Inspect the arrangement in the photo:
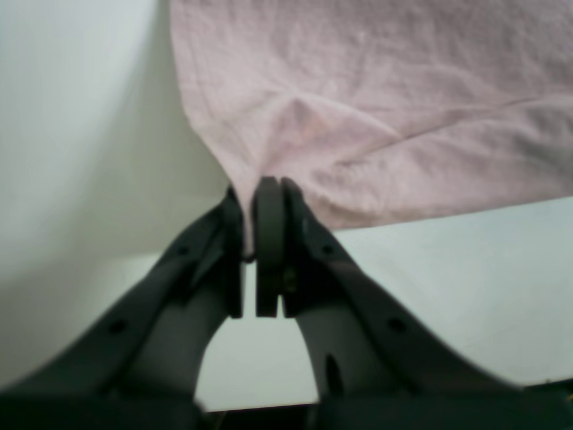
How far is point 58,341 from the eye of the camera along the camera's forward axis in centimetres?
24.7

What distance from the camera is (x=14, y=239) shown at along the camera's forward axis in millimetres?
248

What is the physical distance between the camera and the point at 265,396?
226 millimetres

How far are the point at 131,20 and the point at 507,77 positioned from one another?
0.251m

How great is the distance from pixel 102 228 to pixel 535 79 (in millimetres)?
301

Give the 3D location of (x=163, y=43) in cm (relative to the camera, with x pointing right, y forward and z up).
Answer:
(-8.8, 22.7, 12.3)

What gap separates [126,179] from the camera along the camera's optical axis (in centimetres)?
23.2

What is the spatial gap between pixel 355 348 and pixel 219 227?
0.050 m

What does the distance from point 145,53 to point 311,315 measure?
0.745 feet

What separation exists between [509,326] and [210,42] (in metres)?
0.254

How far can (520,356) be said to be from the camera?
0.204 meters

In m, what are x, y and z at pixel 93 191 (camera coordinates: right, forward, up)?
(-0.147, 0.236, 0.018)

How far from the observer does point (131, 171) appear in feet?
0.760

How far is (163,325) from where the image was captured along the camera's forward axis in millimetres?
64

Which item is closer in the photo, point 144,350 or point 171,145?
point 144,350

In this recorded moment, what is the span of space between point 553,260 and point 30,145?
0.371m

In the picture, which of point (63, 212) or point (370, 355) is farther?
point (63, 212)

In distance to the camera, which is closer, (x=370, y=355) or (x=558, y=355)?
(x=370, y=355)

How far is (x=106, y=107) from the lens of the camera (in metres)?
0.232

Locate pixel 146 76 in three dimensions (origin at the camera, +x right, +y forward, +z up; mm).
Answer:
(-102, 228, 100)

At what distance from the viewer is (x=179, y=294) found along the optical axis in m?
0.072
